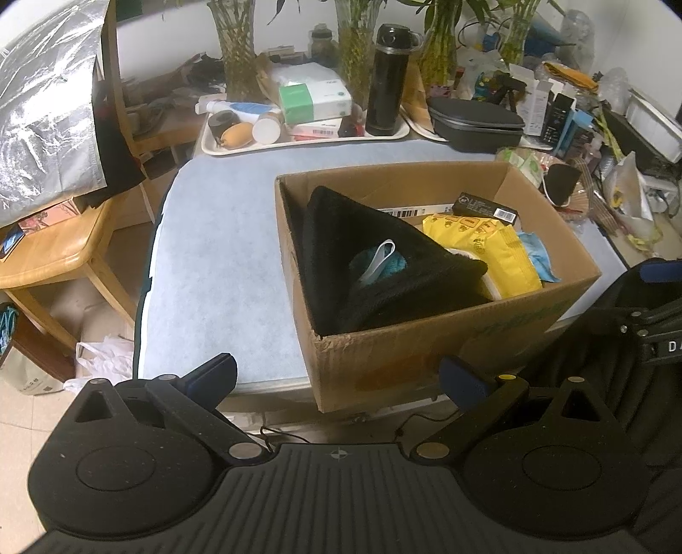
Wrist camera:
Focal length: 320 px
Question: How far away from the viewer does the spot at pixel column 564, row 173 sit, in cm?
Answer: 51.0 centimeters

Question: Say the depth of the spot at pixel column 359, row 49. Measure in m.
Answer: 0.555 meters

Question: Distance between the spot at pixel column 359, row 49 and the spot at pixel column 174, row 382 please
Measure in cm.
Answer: 72.6 centimeters

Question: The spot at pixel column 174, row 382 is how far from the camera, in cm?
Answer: 9.1 centimeters

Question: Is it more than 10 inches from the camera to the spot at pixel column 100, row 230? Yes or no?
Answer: Yes

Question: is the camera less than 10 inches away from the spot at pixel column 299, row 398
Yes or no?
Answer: No

